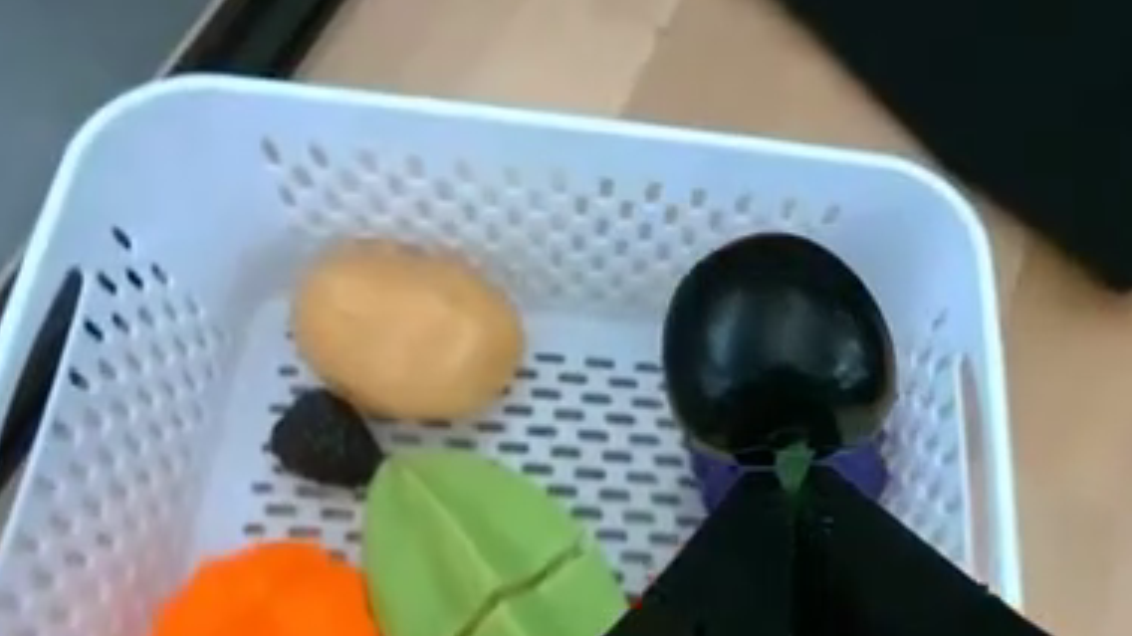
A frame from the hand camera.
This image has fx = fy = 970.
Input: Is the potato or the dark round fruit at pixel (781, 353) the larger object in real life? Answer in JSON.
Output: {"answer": "potato"}
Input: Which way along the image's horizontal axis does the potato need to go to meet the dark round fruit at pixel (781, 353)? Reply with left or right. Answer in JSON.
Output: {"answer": "right"}
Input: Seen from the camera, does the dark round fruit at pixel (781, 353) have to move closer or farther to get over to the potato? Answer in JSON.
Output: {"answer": "farther"}
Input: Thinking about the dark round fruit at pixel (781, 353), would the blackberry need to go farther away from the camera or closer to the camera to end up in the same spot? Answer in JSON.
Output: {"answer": "closer"}
